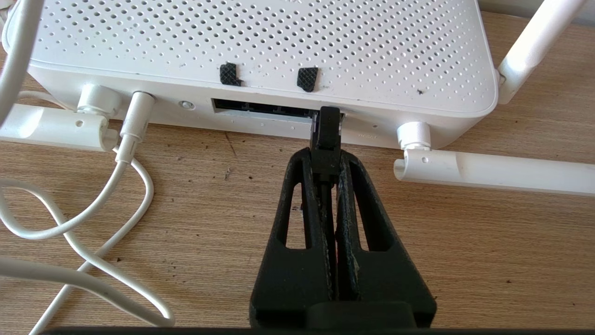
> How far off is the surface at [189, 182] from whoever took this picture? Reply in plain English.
The surface at [189, 182] sits about 0.14 m away.
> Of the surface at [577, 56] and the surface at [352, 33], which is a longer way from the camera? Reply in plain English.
The surface at [577, 56], it's more distant.
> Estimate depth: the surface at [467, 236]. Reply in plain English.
0.14 m or so.
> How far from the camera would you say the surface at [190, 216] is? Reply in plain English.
0.13 m or so.
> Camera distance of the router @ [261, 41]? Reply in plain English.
0.13 m.
